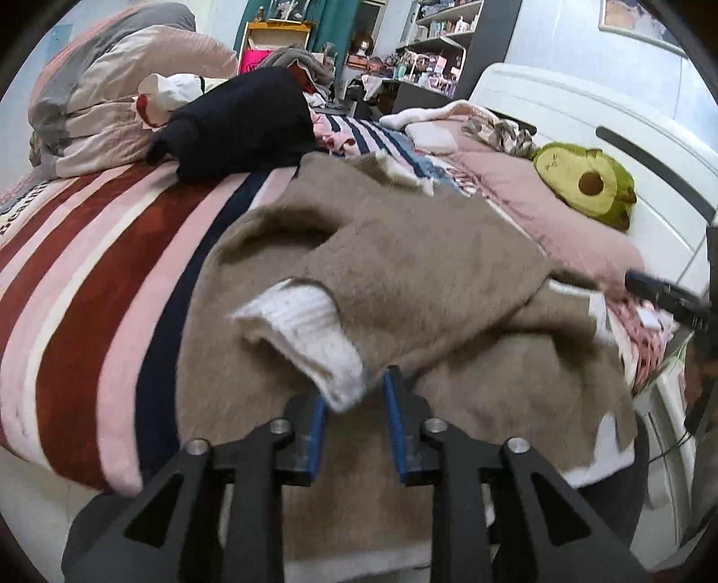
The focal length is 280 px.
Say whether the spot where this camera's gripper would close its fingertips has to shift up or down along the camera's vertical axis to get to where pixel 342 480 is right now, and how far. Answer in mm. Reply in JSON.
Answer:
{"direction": "down", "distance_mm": 61}

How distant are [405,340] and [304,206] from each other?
0.145 metres

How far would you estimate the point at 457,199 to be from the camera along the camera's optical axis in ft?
1.462

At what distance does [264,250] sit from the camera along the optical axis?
22.8 cm

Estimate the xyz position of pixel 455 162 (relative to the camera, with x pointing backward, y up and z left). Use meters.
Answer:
(-0.776, 0.460, -0.319)

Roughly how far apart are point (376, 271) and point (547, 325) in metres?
0.168

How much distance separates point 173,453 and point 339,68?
3122 mm

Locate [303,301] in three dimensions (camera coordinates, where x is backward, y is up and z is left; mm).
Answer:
(-138, 1, 28)

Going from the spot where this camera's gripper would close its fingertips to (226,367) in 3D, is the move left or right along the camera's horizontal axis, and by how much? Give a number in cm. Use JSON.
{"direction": "left", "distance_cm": 7.4}

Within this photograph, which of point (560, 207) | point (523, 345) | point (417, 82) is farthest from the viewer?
point (417, 82)

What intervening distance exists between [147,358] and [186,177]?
11.15 inches

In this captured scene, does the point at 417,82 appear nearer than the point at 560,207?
No

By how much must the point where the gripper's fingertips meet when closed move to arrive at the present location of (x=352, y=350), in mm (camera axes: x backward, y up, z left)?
(-7, 11, 2)

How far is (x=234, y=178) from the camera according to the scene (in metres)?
0.359

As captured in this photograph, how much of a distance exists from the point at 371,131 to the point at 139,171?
0.879 m

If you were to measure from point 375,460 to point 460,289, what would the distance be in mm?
128

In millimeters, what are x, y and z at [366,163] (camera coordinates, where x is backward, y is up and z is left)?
(-402, 223, -14)

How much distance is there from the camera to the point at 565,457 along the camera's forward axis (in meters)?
0.160

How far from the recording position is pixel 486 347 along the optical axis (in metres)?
0.199

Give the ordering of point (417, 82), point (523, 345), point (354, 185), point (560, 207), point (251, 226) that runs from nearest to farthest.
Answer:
point (523, 345) < point (251, 226) < point (354, 185) < point (560, 207) < point (417, 82)

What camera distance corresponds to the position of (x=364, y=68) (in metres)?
2.099

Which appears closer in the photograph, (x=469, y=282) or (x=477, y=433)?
(x=477, y=433)

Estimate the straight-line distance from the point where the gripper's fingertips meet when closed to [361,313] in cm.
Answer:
3.2

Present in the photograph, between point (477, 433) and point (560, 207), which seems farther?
point (560, 207)

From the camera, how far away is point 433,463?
0.066m

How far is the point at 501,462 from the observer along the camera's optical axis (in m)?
0.061

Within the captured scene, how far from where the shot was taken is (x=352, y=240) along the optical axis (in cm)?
18.5
